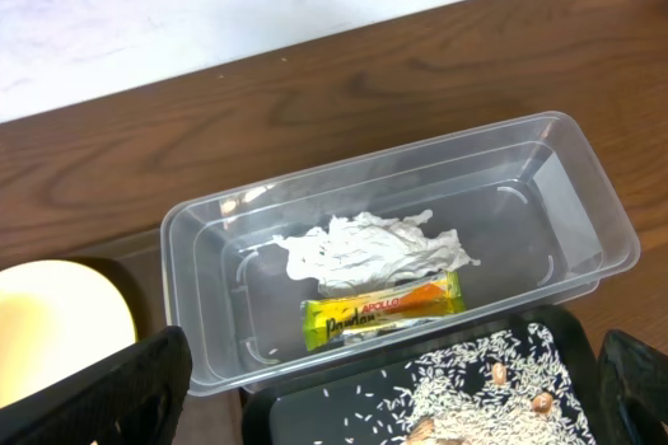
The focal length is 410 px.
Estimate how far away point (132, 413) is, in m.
0.079
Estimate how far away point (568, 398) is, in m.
0.341
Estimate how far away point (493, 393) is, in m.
0.344
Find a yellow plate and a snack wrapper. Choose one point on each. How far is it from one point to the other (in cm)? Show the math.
Yellow plate: pixel (59, 324), depth: about 36.1 cm
Snack wrapper: pixel (354, 317), depth: about 34.0 cm
Gap across the image: about 26.3 cm
Depth gap = 36.1 - 34.0 = 2.1 cm
Total distance = sqrt(gap across the image^2 + depth gap^2) = sqrt(26.3^2 + 2.1^2) = 26.4 cm
